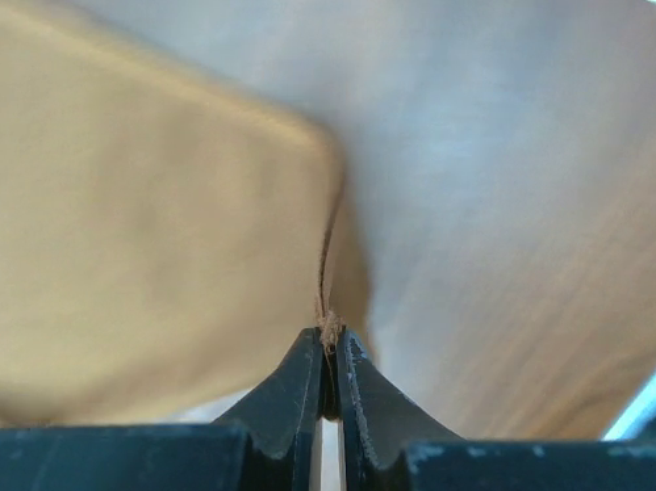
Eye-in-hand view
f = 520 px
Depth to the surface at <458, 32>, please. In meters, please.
Approximately 0.176 m.

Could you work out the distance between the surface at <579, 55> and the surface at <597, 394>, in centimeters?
They're about 14.6 cm apart.

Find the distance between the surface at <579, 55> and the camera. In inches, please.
Somewhere near 7.0 in.

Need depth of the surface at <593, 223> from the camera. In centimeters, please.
It's roughly 19.9 cm from the lens.

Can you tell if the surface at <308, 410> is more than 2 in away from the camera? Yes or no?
Yes.

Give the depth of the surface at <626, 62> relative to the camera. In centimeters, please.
The camera is 17.8 cm from the surface at <626, 62>.

